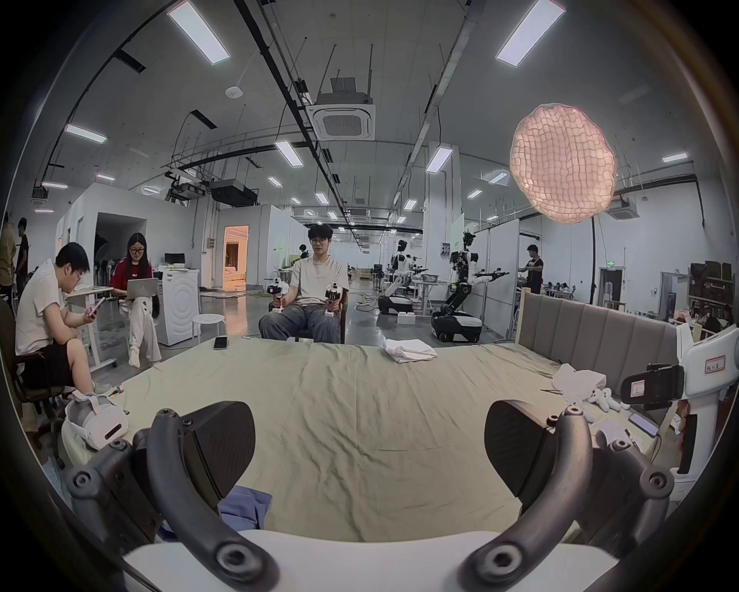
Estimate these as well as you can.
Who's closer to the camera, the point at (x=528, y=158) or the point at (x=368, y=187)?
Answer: the point at (x=528, y=158)
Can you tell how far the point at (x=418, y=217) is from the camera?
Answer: approx. 7.65 m
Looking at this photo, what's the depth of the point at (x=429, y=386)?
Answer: approx. 0.78 m
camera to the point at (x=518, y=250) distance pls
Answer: approx. 2.54 m
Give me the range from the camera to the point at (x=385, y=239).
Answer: approx. 7.60 m
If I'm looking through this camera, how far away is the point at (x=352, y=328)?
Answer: approx. 3.42 m
